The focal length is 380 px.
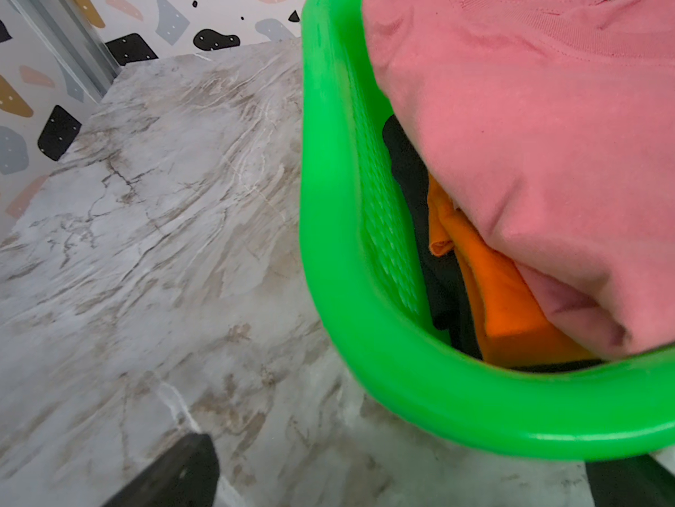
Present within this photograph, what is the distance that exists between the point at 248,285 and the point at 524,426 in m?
0.182

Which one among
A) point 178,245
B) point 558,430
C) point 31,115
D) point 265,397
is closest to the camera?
point 558,430

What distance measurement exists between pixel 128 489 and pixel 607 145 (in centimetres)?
16.2

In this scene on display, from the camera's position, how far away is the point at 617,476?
2.93 inches

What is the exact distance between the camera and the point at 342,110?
0.136 m

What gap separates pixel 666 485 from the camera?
0.064 m

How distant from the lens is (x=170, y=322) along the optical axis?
8.97 inches

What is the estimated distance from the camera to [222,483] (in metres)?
0.173

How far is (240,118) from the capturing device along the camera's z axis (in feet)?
1.074

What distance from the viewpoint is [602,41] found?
0.515 feet

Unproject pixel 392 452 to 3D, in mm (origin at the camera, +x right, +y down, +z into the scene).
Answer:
(24, 77, 159)

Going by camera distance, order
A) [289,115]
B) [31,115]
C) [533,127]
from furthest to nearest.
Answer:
1. [31,115]
2. [289,115]
3. [533,127]

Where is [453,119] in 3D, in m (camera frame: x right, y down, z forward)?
(0.046, -0.049, 0.140)

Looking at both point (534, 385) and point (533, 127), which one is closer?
point (534, 385)

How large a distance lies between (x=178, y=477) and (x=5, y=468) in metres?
0.171

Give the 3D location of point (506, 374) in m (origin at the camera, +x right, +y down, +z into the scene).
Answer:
(0.035, 0.023, 0.074)

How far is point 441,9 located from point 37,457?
0.267 meters

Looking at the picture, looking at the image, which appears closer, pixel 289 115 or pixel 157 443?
pixel 157 443

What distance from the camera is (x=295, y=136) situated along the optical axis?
298 mm

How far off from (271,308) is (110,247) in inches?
5.02

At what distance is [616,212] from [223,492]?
0.178 m

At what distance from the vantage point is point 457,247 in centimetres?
13.7

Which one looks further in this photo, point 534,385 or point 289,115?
point 289,115
